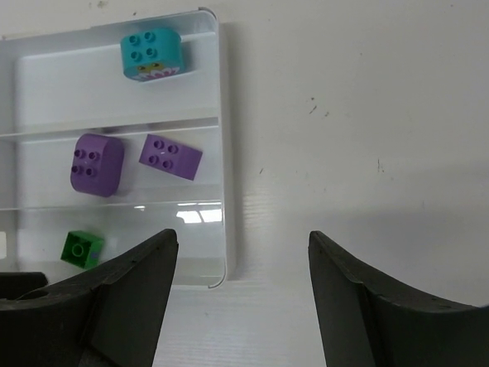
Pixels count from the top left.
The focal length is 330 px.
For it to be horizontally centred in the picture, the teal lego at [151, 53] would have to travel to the right.
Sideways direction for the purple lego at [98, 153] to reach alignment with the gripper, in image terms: right.
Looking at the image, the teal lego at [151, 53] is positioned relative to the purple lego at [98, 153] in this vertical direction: up.
